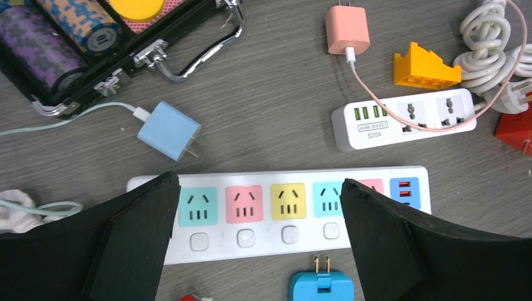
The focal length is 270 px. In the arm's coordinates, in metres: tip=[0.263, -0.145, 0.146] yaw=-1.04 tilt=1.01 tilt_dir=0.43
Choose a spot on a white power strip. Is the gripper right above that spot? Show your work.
White power strip: at (282, 234)
Where the gripper would land: (243, 185)
Gap right in the picture ≈ 0.038 m
Gap up in the picture ≈ -0.046 m
Picture right, in the arm's axes = (cos(yaw), sin(yaw)) = (cos(-1.04), sin(-1.04)) = (0.506, -0.862)
Picture up, in the arm's axes = (-sin(yaw), cos(yaw)) = (0.862, 0.506)
Move = gap right × picture right + gap up × picture up = 0.038 × (0.506, -0.862) + (-0.046) × (0.862, 0.506) = (-0.020, -0.056) m
New position = tip + move = (0.263, -0.145) + (-0.020, -0.056) = (0.243, -0.201) m
Distance to move = √((-0.020)² + (-0.056)²) = 0.059 m
Lined up (within 0.02 m)? 0.059 ≥ 0.02, so no
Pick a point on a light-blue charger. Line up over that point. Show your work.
Light-blue charger: at (168, 130)
Where the gripper would land: (243, 185)
Gap right in the picture ≈ -0.069 m
Gap up in the picture ≈ 0.050 m
Picture right, in the arm's axes = (cos(yaw), sin(yaw)) = (cos(-1.04), sin(-1.04)) = (0.506, -0.862)
Picture up, in the arm's axes = (-sin(yaw), cos(yaw)) = (0.862, 0.506)
Move = gap right × picture right + gap up × picture up = -0.069 × (0.506, -0.862) + 0.050 × (0.862, 0.506) = (0.008, 0.085) m
New position = tip + move = (0.263, -0.145) + (0.008, 0.085) = (0.271, -0.060) m
Distance to move = √(0.008² + 0.085²) = 0.085 m
Already lined up (within 0.02 m)? 0.085 ≥ 0.02, so no
